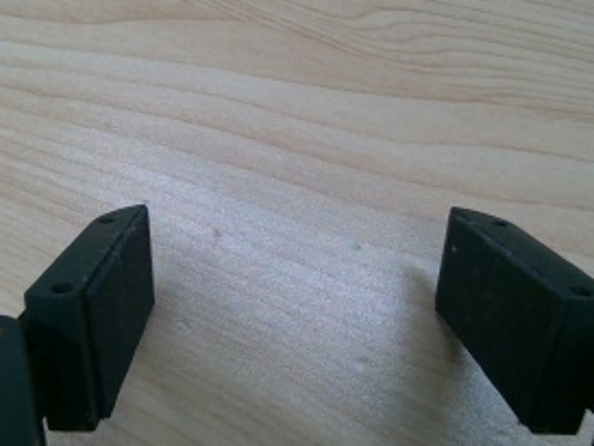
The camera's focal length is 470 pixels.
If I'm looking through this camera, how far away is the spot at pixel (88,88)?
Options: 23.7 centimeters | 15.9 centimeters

15.9 centimeters

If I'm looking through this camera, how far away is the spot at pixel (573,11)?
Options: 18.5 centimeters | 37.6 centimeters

18.5 centimeters

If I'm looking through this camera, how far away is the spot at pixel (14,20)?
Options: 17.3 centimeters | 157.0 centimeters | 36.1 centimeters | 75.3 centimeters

17.3 centimeters

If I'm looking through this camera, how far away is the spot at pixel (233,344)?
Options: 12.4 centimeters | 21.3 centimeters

12.4 centimeters

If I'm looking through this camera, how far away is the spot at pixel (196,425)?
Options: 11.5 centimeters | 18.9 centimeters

11.5 centimeters

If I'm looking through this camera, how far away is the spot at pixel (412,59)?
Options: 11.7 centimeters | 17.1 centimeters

17.1 centimeters

